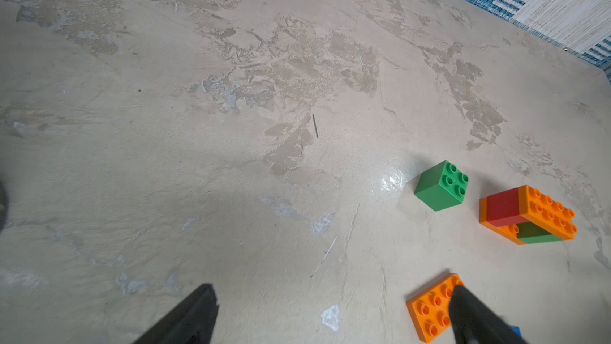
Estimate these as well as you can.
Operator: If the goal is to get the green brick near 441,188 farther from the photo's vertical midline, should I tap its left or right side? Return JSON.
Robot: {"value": "left"}
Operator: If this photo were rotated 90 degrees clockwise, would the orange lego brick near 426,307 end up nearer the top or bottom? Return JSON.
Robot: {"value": "bottom"}
